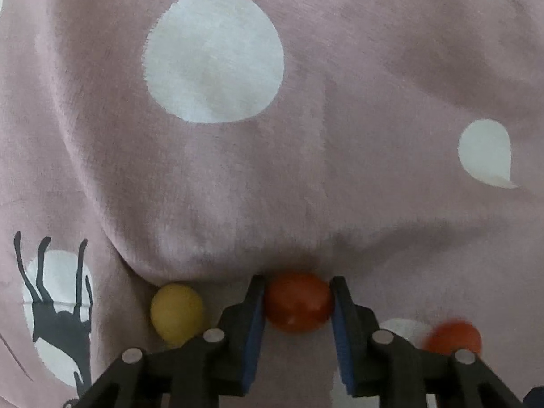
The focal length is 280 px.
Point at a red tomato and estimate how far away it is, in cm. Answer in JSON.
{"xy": [297, 299], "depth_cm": 10.2}
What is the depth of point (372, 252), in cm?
11.9
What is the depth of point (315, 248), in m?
0.107
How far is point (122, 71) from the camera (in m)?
0.080
